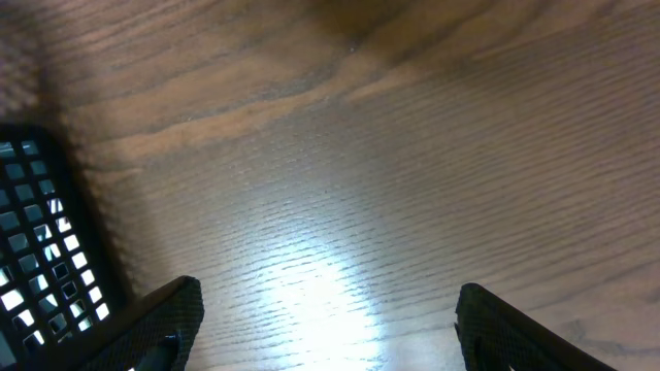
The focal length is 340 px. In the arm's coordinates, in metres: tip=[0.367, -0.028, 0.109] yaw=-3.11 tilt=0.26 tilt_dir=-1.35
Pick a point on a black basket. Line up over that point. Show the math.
Black basket: at (63, 292)
Where the gripper would land: (337, 206)
Error right in the picture ≈ -0.155 m
Error up in the picture ≈ -0.044 m
Picture right, in the arm's axes = (cos(yaw), sin(yaw)) = (cos(-3.11), sin(-3.11)) = (-1.000, -0.032)
Picture up, in the arm's axes = (-sin(yaw), cos(yaw)) = (0.032, -1.000)
Move = error right * picture right + error up * picture up = -0.155 * (-1.000, -0.032) + (-0.044) * (0.032, -1.000) = (0.154, 0.049) m
Goal = tip + move = (0.367, -0.028) + (0.154, 0.049) = (0.521, 0.021) m
Length of the move = sqrt(0.154^2 + 0.049^2) = 0.162 m
Lined up before the move (within 0.02 m)? 0.162 >= 0.02, so no
